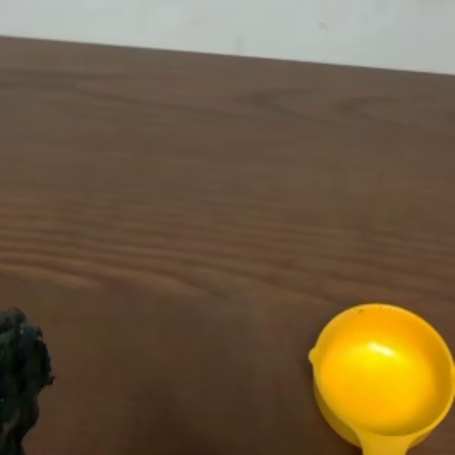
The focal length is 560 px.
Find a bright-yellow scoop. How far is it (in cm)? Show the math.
Pixel: (387, 375)
Edge pixels: (331, 425), (430, 326)
Apparent size = sqrt((430 - 331)^2 + (425 - 326)^2) = 140 px
Physical size ≈ 6.6 cm
Distance = focal length * physical size / apparent size = 560 * 6.6 / 140 = 26.4 cm
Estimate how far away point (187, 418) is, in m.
0.25
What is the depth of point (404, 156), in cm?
46.2
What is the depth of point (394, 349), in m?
0.27
